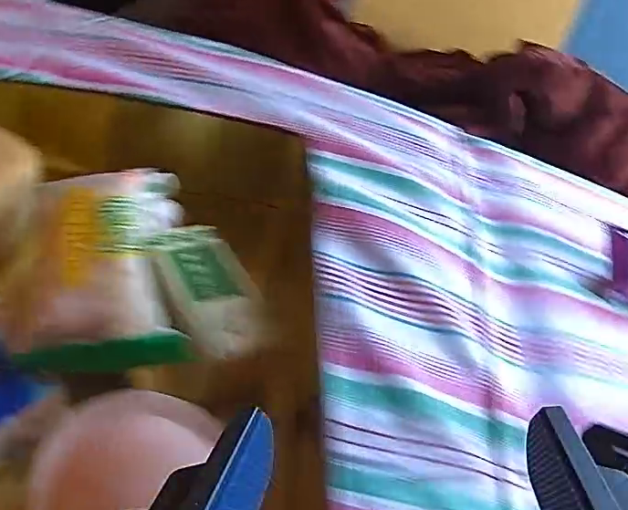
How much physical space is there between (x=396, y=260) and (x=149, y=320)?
0.165 m

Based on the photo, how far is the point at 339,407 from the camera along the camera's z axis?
234mm

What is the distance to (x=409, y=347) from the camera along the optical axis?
270 millimetres

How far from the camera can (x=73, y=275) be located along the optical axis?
0.610 feet

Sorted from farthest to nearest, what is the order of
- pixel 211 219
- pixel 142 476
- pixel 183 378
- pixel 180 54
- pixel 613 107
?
pixel 613 107
pixel 180 54
pixel 211 219
pixel 183 378
pixel 142 476

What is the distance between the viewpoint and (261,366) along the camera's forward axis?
0.711 ft

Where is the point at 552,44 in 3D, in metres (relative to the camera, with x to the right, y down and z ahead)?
(0.422, -0.389, 0.901)

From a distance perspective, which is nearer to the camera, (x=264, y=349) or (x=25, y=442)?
(x=25, y=442)

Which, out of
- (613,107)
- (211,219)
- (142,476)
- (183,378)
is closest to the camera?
(142,476)

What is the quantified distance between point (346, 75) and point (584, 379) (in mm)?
505

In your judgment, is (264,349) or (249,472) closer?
(249,472)

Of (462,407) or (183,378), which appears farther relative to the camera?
(462,407)

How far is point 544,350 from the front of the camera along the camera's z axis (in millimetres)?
297

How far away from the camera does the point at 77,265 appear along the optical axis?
18.9 cm

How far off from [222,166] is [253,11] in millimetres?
501

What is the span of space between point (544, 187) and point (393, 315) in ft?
0.829

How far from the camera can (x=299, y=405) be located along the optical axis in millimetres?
192

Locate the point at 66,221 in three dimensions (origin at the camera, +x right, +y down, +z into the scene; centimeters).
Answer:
(-9.7, -1.3, 20.4)

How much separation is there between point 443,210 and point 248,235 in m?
0.143

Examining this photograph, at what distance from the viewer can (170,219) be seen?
0.845 feet

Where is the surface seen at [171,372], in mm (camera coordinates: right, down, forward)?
(-56, 45, 209)

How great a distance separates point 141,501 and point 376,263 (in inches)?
7.84

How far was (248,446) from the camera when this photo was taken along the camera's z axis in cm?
10.5
